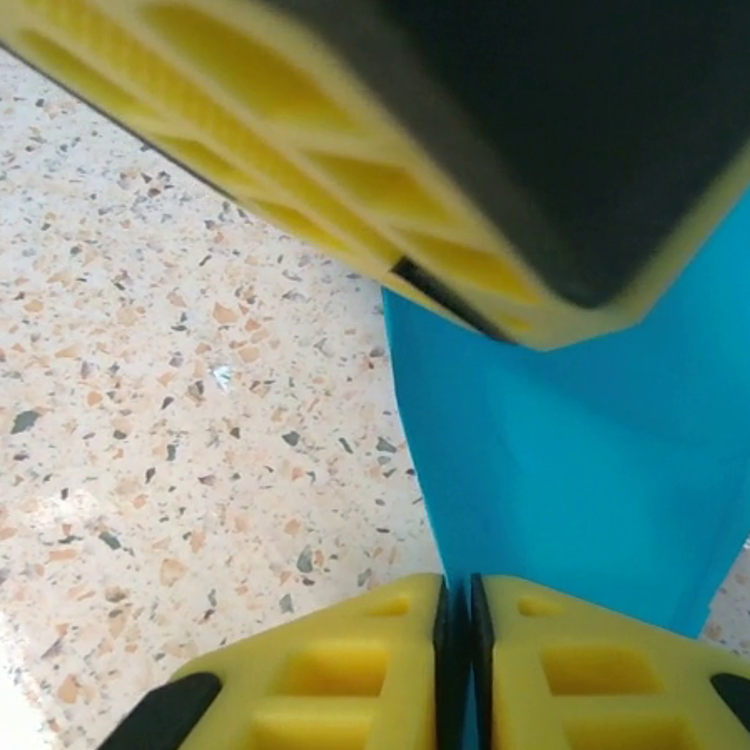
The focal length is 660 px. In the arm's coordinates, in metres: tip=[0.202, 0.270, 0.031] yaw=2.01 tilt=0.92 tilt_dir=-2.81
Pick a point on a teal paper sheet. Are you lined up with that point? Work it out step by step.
Teal paper sheet: at (605, 470)
Where the gripper would land if lowered vertically: (446, 619)
Error right in the picture ≈ 0.031 m
Error up in the picture ≈ 0.028 m
Picture right, in the arm's axes = (cos(yaw), sin(yaw)) = (cos(2.01), sin(2.01)) = (-0.425, 0.905)
Picture up, in the arm's axes = (-sin(yaw), cos(yaw)) = (-0.905, -0.425)
Move = error right × picture right + error up × picture up = 0.031 × (-0.425, 0.905) + 0.028 × (-0.905, -0.425) = (-0.039, 0.016) m
Target = tip + move = (0.202, 0.270) + (-0.039, 0.016) = (0.163, 0.286) m
Length of the move = √((-0.039)² + 0.016²) = 0.042 m
Lined up (within 0.02 m)? 0.042 ≥ 0.02, so no
